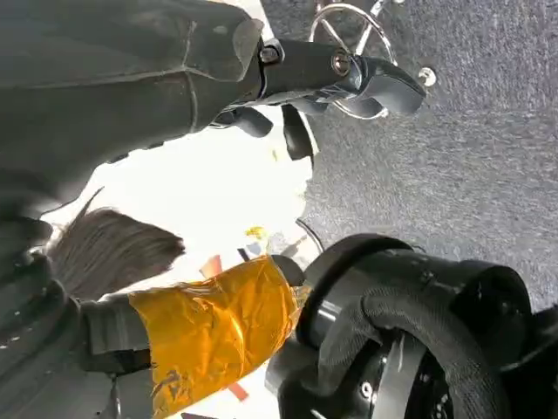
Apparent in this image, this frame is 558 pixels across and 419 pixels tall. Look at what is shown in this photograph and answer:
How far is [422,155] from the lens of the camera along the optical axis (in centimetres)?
72.3

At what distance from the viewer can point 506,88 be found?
540 millimetres

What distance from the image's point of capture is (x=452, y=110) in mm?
629

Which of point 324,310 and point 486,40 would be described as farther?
point 486,40

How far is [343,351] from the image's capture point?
0.434 feet

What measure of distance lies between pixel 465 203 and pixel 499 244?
105 millimetres

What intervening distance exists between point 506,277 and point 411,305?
5.6 centimetres

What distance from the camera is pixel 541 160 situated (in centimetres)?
55.2

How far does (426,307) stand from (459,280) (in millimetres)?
26

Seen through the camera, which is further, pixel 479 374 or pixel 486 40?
pixel 486 40

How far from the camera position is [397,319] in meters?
0.119

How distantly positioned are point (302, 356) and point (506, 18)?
22.42 inches

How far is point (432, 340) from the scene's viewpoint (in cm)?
11.0

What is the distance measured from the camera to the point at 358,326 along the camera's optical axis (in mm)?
126

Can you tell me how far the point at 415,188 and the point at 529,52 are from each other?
0.341 meters

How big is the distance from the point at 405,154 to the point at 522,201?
0.238 metres

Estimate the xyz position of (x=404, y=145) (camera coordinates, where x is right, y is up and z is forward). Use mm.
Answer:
(257, 131, 743)

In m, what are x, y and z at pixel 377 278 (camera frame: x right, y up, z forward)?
(0.042, -0.029, 0.156)

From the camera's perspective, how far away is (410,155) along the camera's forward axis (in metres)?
0.746

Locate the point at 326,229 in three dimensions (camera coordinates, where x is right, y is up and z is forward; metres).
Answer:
(0.143, -0.058, 1.107)

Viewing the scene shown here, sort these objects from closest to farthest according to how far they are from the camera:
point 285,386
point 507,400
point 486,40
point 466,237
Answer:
1. point 507,400
2. point 285,386
3. point 486,40
4. point 466,237

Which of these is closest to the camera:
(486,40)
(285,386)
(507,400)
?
(507,400)

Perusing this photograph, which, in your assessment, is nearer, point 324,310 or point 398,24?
point 324,310
